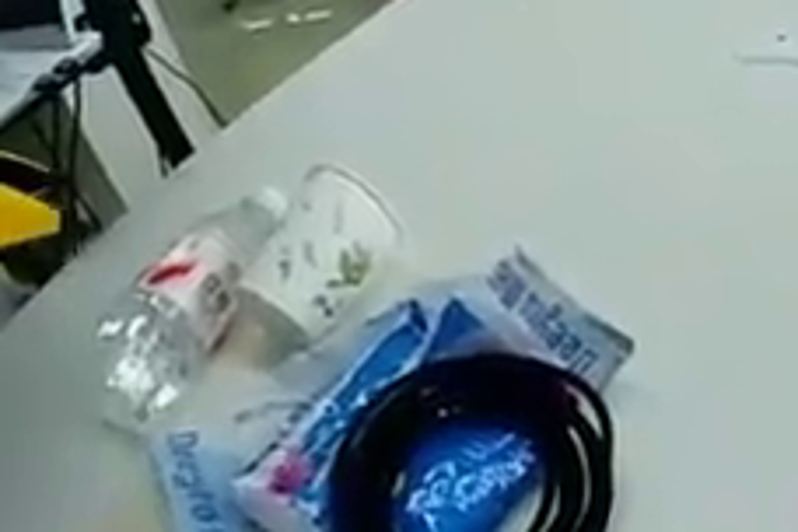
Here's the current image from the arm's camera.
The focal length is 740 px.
Query: Suppose a hand passes sideways just in front of the lens, blocking the paper cup later than the bottle seen at 166,327. From which side, right or left, did it enter?
Result: left
Query: If air were blown at the bottle seen at 166,327 from the photo's middle outward, which way would the bottle seen at 166,327 be pushed, right or left?
Result: left
